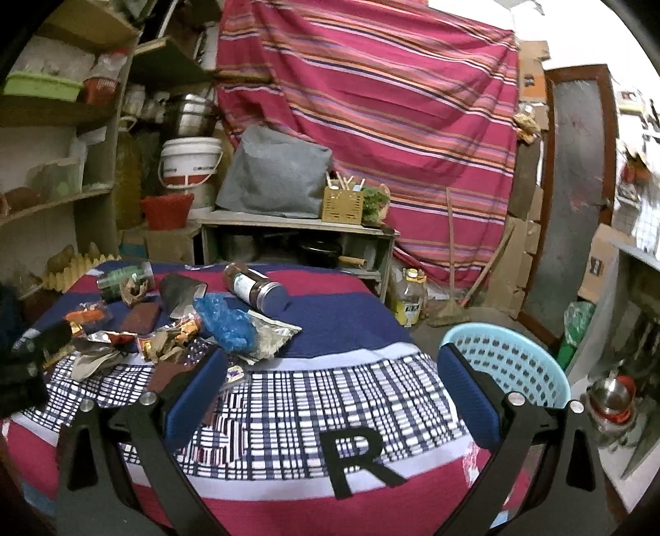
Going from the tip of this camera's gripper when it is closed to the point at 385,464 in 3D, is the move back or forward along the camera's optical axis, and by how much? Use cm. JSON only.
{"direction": "forward", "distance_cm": 5.1}

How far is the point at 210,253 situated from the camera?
93.3 cm

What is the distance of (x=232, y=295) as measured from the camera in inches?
18.38

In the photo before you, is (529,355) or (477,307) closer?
(529,355)

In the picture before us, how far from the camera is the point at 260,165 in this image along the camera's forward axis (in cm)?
91.0

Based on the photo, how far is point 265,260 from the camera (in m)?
1.075

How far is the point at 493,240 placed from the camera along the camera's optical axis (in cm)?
147.7

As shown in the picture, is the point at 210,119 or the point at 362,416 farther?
the point at 210,119

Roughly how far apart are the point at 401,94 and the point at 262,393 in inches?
55.44

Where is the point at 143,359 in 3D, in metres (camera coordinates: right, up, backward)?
(-0.254, -0.120, -0.260)

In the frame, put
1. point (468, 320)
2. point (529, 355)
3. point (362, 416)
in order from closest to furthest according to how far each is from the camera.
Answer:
point (362, 416), point (529, 355), point (468, 320)

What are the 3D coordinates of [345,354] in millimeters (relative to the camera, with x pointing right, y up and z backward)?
(19, -115, -335)

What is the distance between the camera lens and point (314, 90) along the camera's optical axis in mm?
1034

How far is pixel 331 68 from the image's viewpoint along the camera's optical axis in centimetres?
98.4

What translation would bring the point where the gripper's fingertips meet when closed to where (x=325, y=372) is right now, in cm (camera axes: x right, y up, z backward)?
(-0.8, -9.0, -17.3)

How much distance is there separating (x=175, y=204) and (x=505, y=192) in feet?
6.099

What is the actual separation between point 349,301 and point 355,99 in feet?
3.678

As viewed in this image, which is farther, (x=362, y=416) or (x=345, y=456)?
(x=362, y=416)

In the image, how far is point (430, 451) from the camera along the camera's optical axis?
0.189 meters

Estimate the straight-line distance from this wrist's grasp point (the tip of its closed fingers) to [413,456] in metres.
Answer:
0.172

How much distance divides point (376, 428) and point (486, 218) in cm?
162.2

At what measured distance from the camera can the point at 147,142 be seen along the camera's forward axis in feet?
2.839

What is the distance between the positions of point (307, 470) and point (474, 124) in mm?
1730

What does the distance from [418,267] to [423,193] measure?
1.440ft

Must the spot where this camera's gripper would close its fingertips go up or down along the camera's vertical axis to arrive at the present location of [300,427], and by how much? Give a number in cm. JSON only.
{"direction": "down", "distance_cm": 11.9}

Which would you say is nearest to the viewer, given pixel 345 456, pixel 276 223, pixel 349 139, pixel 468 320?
pixel 345 456

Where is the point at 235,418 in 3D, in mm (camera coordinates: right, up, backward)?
(-98, -150, -215)
